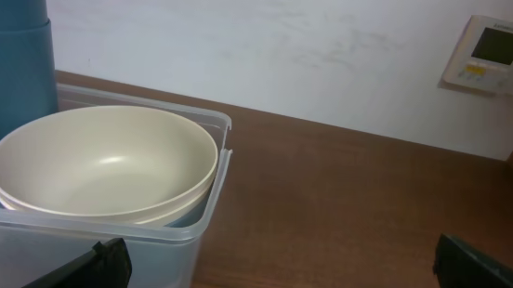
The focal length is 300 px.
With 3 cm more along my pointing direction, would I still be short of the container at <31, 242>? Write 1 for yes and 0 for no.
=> 1
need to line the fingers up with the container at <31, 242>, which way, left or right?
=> left
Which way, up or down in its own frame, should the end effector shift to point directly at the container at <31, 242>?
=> down
